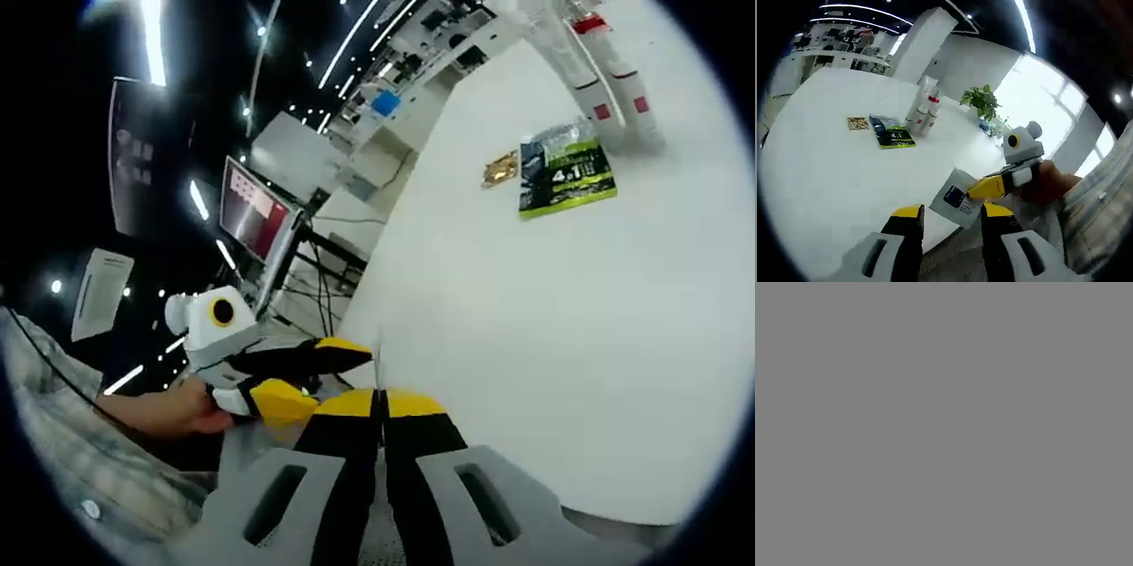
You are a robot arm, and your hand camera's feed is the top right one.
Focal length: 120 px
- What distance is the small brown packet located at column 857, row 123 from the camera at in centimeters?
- 26.8 cm
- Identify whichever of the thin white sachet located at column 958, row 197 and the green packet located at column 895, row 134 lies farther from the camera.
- the green packet
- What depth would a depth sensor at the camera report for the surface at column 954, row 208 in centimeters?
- 13.7 cm
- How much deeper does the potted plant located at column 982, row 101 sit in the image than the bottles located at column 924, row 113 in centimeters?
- 68.7 cm
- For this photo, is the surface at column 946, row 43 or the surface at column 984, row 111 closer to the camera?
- the surface at column 984, row 111
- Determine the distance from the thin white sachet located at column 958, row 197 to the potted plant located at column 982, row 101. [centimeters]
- 106.2 cm
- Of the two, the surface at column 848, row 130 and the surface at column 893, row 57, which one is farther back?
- the surface at column 893, row 57
